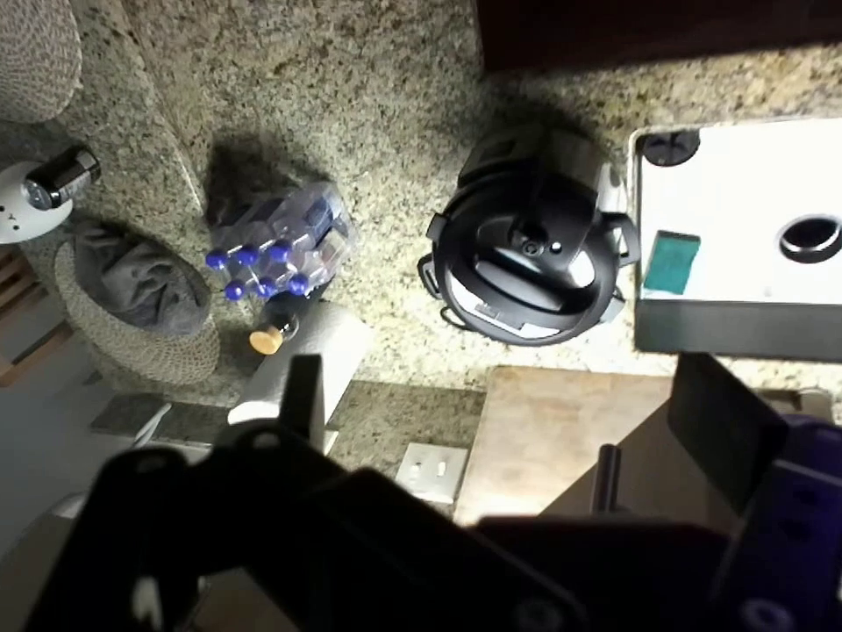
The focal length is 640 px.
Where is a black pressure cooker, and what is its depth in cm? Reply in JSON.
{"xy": [532, 240], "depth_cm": 73.6}
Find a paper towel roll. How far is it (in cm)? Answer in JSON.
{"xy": [333, 334], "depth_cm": 123.3}
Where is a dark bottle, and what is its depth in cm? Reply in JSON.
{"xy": [283, 312], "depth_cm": 110.7}
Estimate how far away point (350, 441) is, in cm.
127.9
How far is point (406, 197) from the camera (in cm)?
103.9
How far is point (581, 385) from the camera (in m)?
1.152
